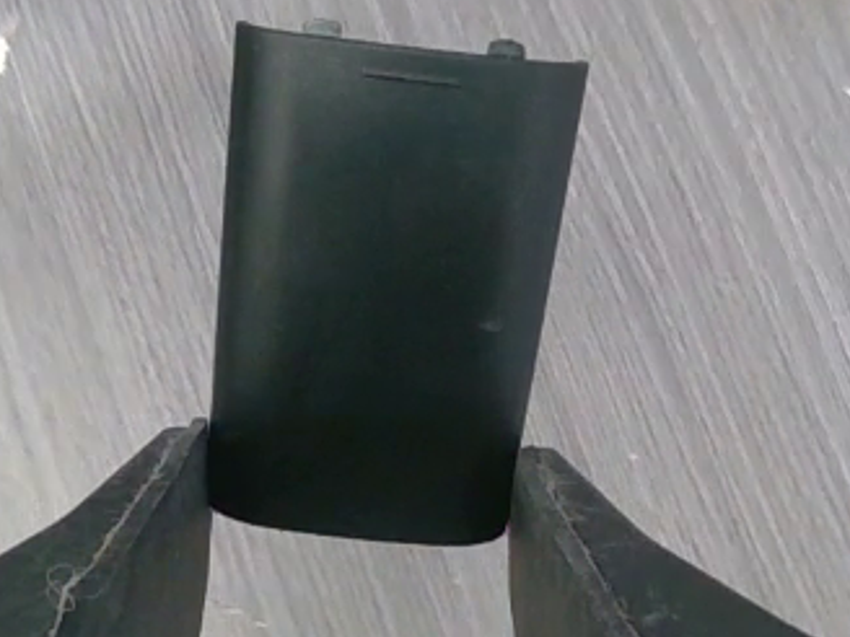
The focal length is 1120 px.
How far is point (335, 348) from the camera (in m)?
0.13
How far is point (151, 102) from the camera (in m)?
0.36
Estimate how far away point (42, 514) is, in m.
0.34
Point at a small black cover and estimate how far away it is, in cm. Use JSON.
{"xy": [402, 143], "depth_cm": 12.4}
